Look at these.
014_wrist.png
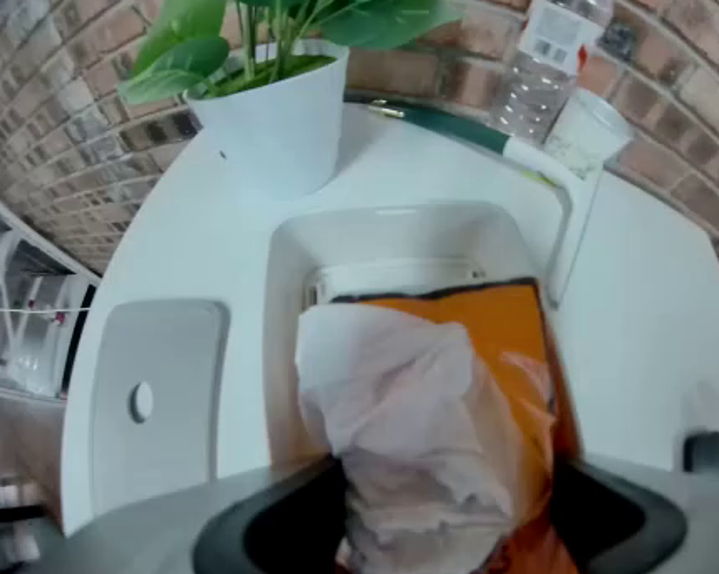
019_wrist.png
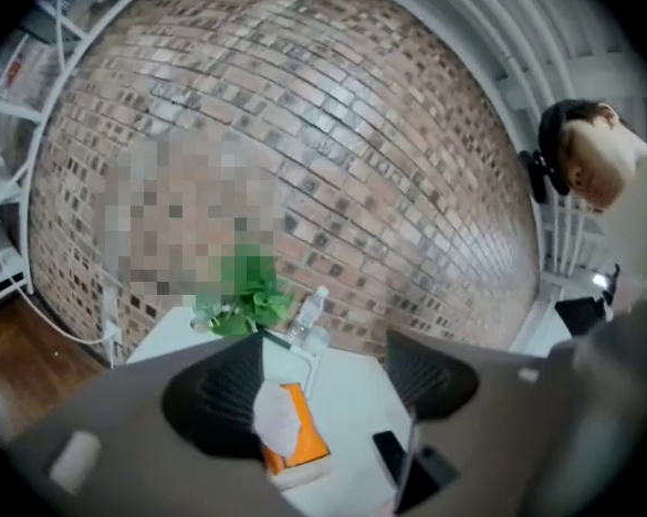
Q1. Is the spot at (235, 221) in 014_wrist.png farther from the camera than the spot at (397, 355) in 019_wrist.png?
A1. Yes.

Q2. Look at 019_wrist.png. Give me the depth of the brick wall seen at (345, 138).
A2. Roughly 0.408 m.

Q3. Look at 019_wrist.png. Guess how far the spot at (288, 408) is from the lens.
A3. Roughly 0.292 m.

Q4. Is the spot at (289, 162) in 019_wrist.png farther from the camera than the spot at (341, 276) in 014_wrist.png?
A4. Yes.

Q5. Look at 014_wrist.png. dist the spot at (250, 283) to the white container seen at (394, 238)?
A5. Roughly 0.101 m.

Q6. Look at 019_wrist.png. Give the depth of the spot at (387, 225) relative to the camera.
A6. Roughly 0.517 m.

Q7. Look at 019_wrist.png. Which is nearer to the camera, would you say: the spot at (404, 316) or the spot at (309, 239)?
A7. The spot at (309, 239).

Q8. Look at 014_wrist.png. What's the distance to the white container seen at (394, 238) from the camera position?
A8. Roughly 0.178 m.

